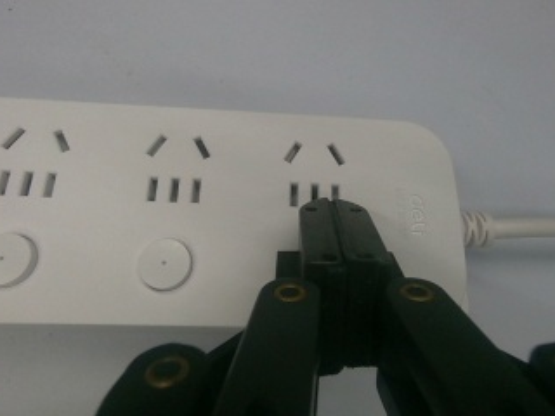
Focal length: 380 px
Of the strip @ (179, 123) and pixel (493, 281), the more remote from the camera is pixel (493, 281).
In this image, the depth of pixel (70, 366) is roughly 4.9 inches.
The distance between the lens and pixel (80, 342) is 5.0 inches.
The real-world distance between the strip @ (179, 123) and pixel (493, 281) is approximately 5.0 inches.
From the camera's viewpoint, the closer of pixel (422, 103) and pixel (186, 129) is pixel (186, 129).
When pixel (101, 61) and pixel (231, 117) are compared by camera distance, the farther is pixel (101, 61).
